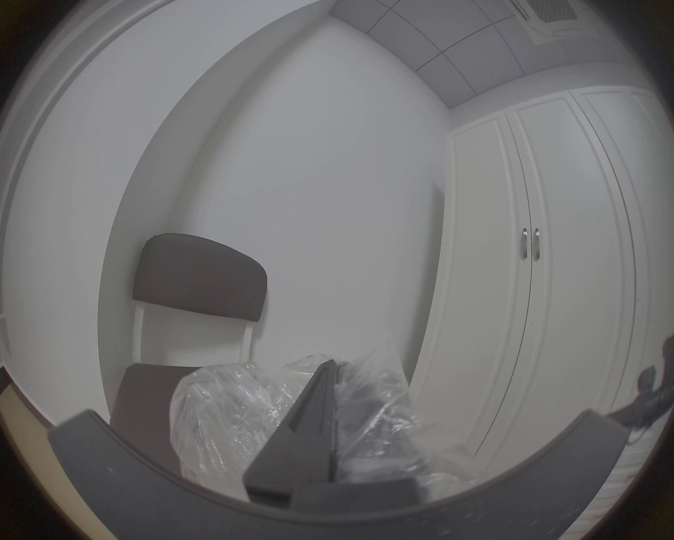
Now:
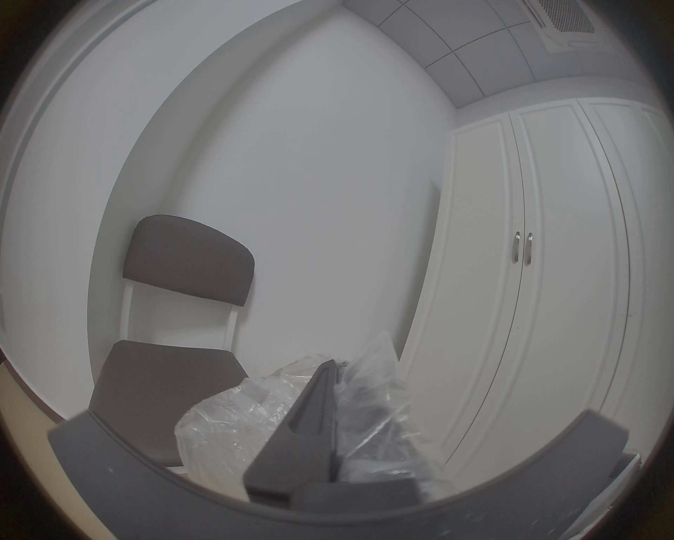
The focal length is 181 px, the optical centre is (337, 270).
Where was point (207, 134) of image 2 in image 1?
[210, 149]
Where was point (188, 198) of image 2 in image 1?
[195, 215]
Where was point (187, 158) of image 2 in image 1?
[192, 174]
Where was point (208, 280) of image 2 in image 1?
[222, 297]
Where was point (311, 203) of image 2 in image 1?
[319, 213]
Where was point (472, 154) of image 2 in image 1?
[472, 155]
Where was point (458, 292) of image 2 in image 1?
[470, 293]
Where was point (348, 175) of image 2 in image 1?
[353, 184]
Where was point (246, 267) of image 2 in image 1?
[258, 281]
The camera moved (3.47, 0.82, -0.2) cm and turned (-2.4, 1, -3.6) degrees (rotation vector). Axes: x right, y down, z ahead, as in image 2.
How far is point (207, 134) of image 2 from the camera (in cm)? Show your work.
Same point in image 1: (210, 149)
Lens distortion: too large to triangulate
Depth ≈ 46.7 cm
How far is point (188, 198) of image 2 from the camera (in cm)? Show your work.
Same point in image 1: (195, 215)
Lens distortion: too large to triangulate
Depth ≈ 47.6 cm
